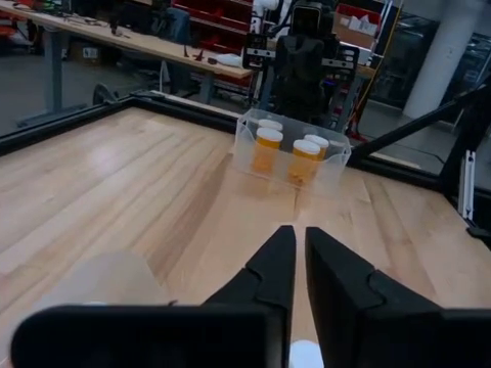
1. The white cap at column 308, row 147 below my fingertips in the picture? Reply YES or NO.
NO.
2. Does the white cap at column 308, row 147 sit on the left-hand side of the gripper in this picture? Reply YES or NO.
NO
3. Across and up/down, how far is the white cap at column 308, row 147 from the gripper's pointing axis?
46 millimeters to the right, 68 millimeters down.
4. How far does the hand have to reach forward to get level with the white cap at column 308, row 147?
About 440 millimeters.
